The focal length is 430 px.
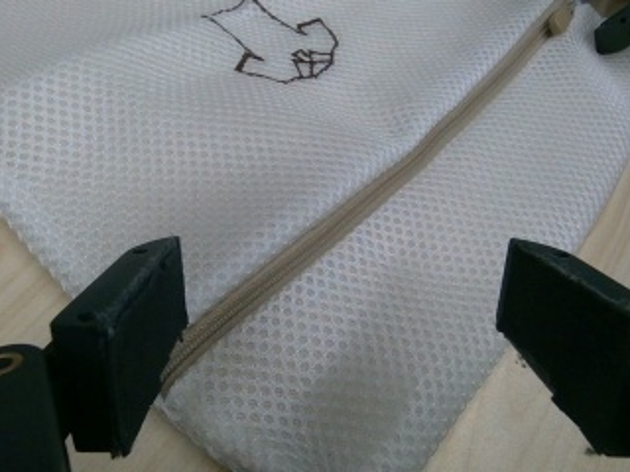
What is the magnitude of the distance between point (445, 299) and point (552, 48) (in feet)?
0.575

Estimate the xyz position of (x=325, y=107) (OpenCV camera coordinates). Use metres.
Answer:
(0.005, -0.058, 0.193)

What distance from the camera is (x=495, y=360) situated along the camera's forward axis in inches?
5.75

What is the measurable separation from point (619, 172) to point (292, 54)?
16.3cm

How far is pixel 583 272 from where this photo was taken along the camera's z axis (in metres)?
0.078

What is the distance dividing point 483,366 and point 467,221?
0.058 m

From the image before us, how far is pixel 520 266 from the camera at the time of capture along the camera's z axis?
0.293 feet

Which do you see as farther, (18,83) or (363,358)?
(18,83)

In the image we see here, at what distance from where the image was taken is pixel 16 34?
188mm

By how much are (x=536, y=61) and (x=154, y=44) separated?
0.648 ft

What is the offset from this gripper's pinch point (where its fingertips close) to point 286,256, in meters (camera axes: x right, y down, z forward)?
(-0.017, 0.000, 0.040)

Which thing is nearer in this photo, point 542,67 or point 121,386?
point 121,386

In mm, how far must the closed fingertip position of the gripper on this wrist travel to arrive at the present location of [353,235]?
50

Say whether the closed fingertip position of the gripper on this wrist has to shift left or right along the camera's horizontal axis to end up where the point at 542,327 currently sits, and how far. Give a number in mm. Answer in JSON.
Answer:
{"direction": "right", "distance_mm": 37}

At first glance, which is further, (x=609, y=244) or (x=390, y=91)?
(x=390, y=91)

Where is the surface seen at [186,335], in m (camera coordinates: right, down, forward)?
(-0.036, 0.028, 0.118)

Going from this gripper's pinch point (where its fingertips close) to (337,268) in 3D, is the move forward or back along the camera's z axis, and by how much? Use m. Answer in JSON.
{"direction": "forward", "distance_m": 0.041}

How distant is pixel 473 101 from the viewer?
8.24 inches

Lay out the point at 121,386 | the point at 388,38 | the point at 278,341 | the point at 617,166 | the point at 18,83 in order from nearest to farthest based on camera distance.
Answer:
1. the point at 121,386
2. the point at 278,341
3. the point at 18,83
4. the point at 617,166
5. the point at 388,38

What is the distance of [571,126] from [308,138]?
0.132 m

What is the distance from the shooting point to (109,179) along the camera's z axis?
159mm

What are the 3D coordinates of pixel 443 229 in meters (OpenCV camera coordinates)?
(0.051, -0.003, 0.170)

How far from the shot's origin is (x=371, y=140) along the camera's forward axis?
18.7cm

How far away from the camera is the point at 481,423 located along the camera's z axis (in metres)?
0.135

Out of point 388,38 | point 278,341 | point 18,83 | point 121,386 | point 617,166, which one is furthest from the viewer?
point 388,38

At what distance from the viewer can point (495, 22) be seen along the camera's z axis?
0.240 meters

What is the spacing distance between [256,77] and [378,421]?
0.153 meters
